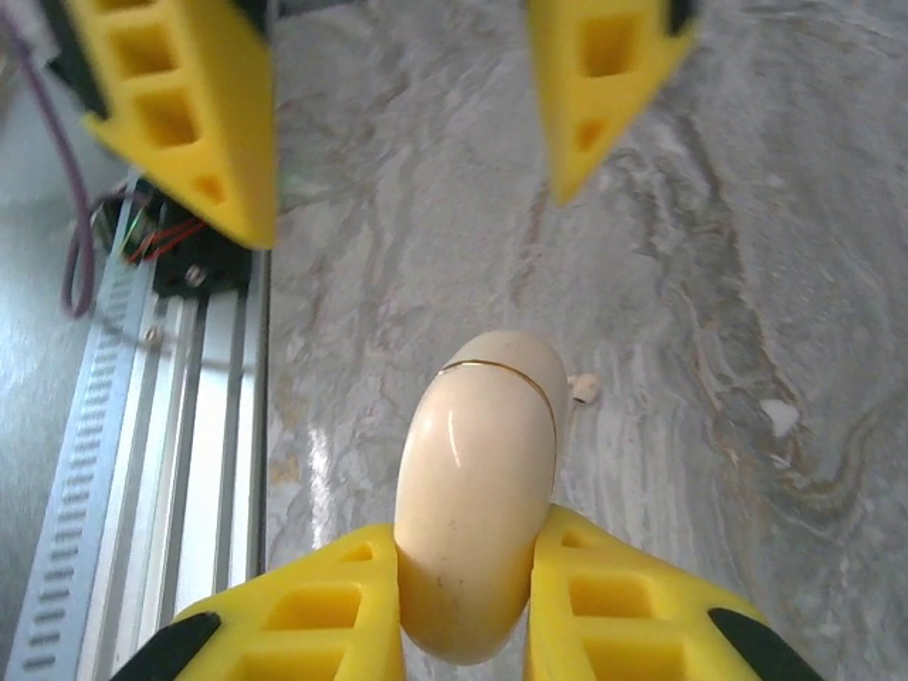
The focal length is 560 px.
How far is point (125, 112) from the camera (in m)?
0.10
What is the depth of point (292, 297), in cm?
38.9
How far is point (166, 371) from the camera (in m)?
0.37
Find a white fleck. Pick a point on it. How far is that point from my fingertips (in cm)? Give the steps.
Where the fingertips would meet: at (462, 550), depth ~ 9.3 cm
White fleck: at (783, 414), depth ~ 30.2 cm
Forward = object depth - fingertip depth = 30.2 - 9.3 = 20.9 cm
Right of the fingertips ~ 17.9 cm
Down from the fingertips ~ 0.5 cm
Total distance = sqrt(forward**2 + right**2 + down**2) = sqrt(20.9**2 + 17.9**2 + 0.5**2) = 27.5 cm
